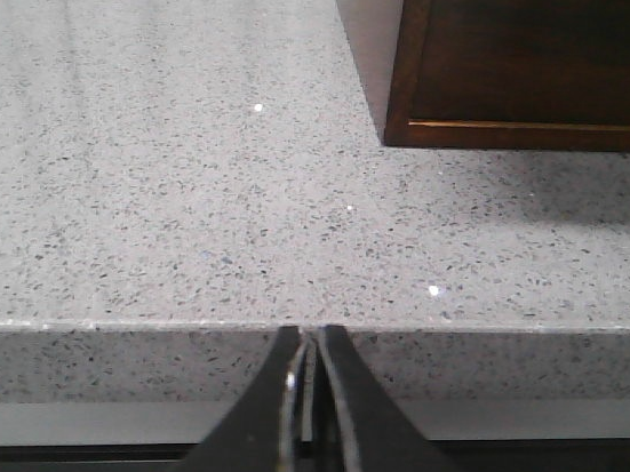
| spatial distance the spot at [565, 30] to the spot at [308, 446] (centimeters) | 22.3 |
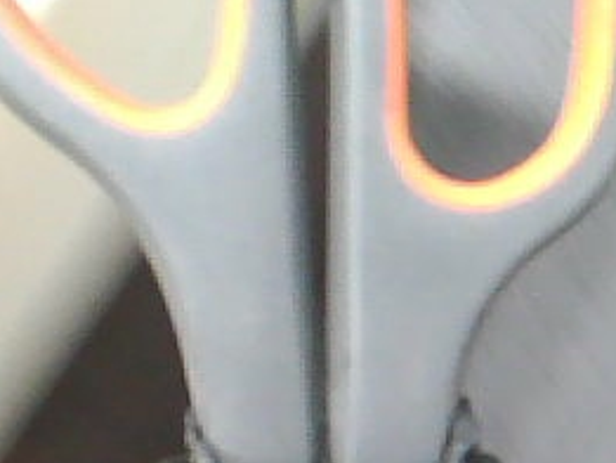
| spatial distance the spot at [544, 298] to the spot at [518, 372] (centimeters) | 3.9 |
